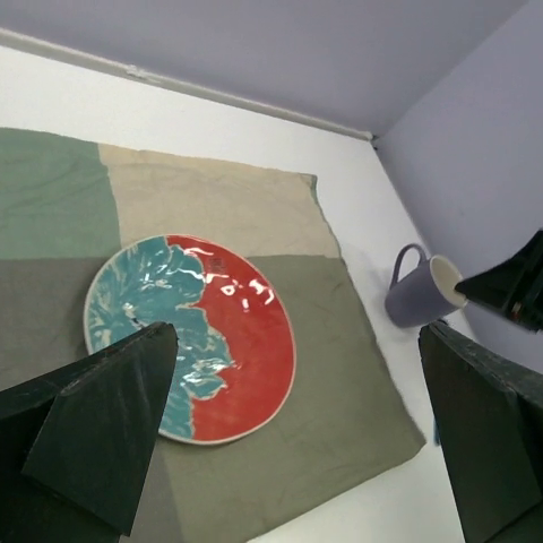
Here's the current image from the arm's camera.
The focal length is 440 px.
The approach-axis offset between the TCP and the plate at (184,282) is 20.2 cm.
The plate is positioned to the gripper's left.
